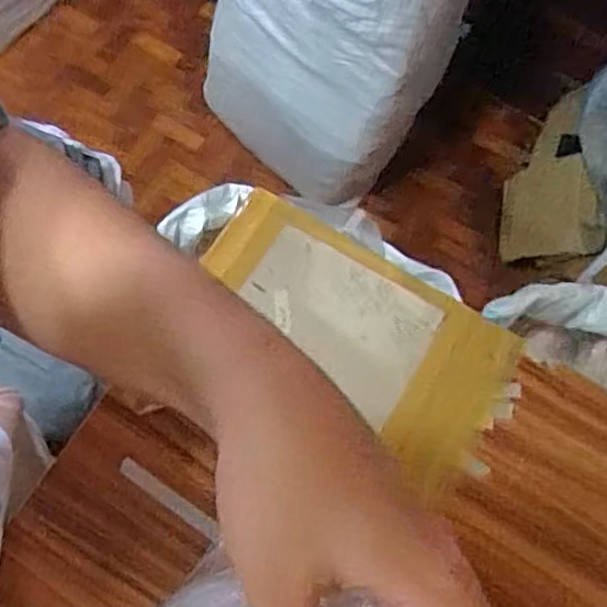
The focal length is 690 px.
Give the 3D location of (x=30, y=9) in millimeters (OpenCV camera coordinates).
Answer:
(-655, -704, 1555)

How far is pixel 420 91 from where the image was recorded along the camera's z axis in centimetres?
118.3

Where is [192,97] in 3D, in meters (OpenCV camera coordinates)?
(-0.264, -0.485, 1.576)

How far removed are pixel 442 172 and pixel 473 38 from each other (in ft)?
2.077

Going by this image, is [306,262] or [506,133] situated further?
[506,133]

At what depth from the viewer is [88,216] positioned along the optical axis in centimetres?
30.5

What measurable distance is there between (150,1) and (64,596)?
4.973 feet

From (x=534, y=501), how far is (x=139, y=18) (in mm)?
1504

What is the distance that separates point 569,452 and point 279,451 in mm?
408

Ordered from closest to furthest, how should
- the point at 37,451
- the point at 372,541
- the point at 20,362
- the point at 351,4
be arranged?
1. the point at 372,541
2. the point at 37,451
3. the point at 20,362
4. the point at 351,4

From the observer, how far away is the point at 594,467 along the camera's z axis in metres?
0.571

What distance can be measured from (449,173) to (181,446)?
4.256ft

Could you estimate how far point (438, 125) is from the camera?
5.679 ft

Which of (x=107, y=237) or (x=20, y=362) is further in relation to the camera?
(x=20, y=362)

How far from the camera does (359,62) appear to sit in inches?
44.99

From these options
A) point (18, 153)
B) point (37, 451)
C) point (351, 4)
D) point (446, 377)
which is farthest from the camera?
point (351, 4)

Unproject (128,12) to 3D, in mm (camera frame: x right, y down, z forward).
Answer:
(-435, -721, 1639)

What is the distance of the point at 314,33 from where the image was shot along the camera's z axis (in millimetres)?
1129

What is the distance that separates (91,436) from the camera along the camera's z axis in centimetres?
51.9

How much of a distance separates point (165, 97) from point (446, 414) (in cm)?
125.6

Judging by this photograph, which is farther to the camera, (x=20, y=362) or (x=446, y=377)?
(x=20, y=362)

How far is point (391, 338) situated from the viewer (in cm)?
56.3

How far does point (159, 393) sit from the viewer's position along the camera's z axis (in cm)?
27.5
